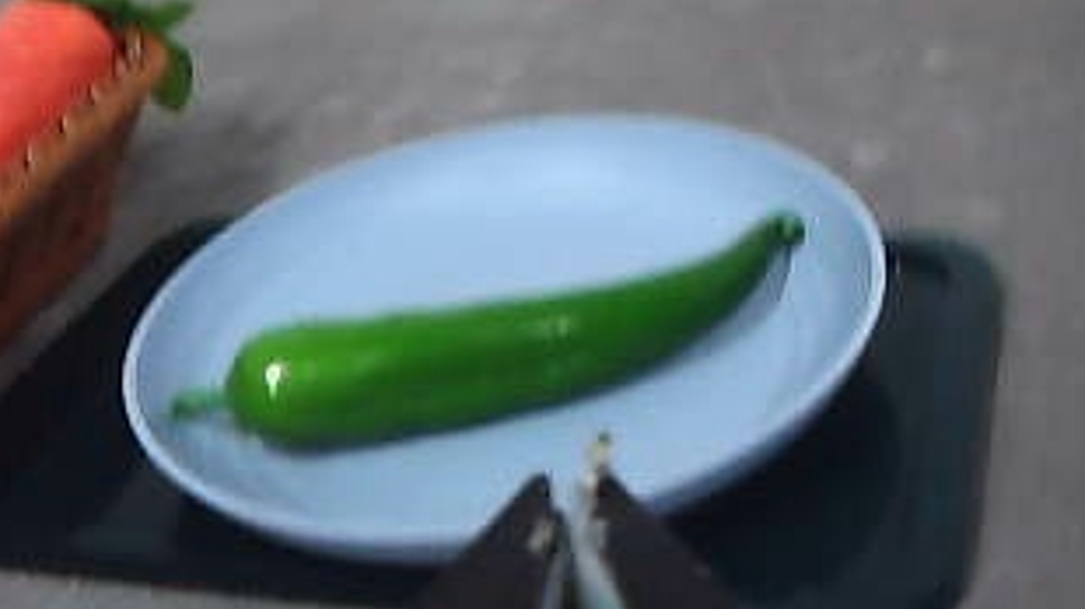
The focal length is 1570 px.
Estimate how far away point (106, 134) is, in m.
0.495
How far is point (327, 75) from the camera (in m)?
0.644
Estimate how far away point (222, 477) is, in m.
0.379
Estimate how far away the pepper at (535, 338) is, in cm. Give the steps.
True size: about 15.7 cm
Edge pixels: (174, 418), (762, 288)
Apparent size = sqrt((762 - 174)^2 + (418 - 288)^2) = 602 px
Distance from the camera = focal length * true size / apparent size = 1570 * 15.7 / 602 = 40.9 cm
